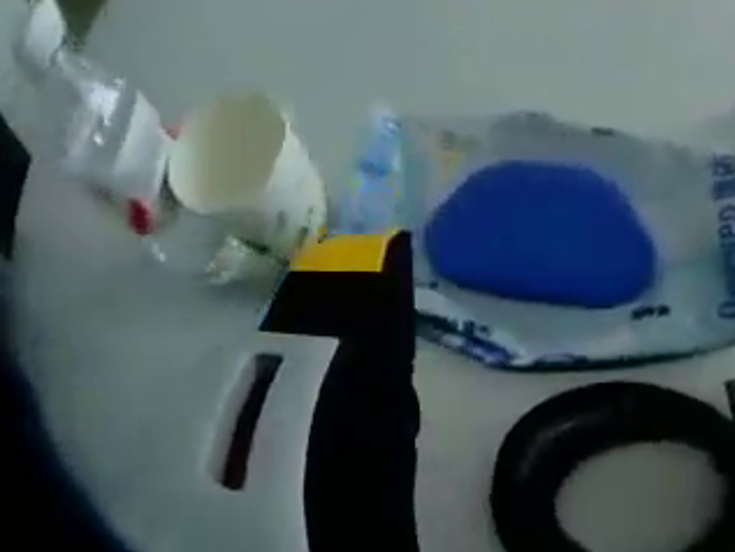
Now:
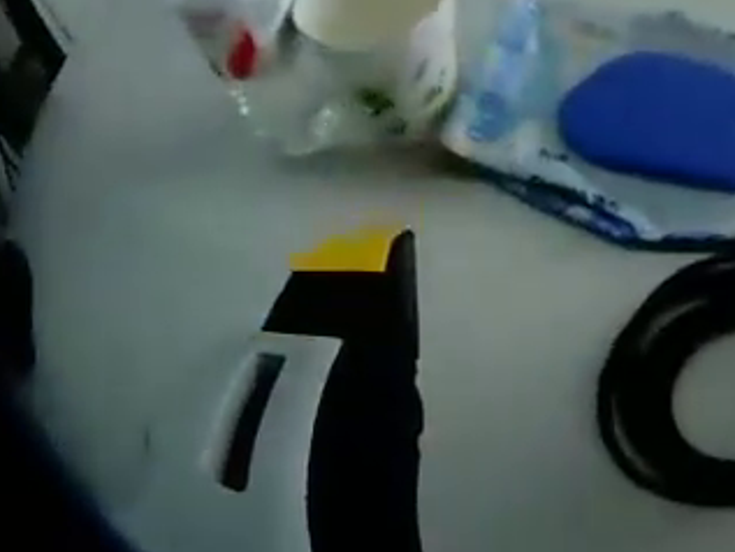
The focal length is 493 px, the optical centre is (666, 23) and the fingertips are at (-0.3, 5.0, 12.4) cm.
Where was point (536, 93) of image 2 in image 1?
[404, 218]
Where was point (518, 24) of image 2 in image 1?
[380, 145]
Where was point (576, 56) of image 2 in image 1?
[439, 174]
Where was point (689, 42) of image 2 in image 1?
[554, 145]
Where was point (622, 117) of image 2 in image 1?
[487, 238]
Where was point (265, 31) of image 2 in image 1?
[149, 194]
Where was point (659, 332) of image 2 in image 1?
[539, 453]
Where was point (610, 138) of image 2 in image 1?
[476, 262]
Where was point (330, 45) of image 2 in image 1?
[198, 209]
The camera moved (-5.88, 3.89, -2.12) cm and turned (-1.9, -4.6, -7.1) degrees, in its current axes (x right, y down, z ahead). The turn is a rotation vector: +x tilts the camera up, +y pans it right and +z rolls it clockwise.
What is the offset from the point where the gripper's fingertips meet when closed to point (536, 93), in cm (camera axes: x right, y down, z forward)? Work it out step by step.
Same point in image 1: (404, 218)
Lens distortion: too large to triangulate
Estimated depth ≈ 24.0 cm
Right of the camera ≈ -6.6 cm
Down from the camera ≈ 3.6 cm
From the fingertips = (right, down, depth) − fingertips = (-6.6, 3.6, 24.0) − (-0.3, 5.0, 12.4) = (-6.3, -1.4, 11.6) cm
Between the fingers? no
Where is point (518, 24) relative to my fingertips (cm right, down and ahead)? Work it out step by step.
Same point in image 1: (380, 145)
Lens distortion: too large to triangulate
Estimated depth ≈ 25.3 cm
Right of the camera ≈ -7.9 cm
Down from the camera ≈ 0.1 cm
From the fingertips = (right, down, depth) − fingertips = (-7.9, 0.1, 25.3) − (-0.3, 5.0, 12.4) = (-7.6, -4.9, 12.9) cm
Between the fingers? no
